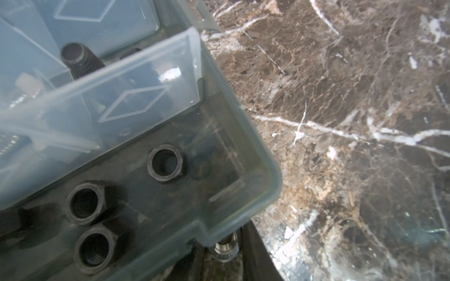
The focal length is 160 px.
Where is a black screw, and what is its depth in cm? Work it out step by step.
Location: (78, 57)
Opposite edges: (68, 66), (91, 51)
Span in pixels = sqrt((91 - 68)**2 + (66 - 51)**2) = 27 px
Actual span ~ 1.3 cm
Depth = focal length * actual span / span in pixels = 160 * 1.3 / 27 = 7.7 cm
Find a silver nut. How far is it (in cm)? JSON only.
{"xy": [225, 247], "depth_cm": 9.0}
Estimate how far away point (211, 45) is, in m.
0.13
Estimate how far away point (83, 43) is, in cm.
10.3
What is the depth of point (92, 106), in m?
0.06
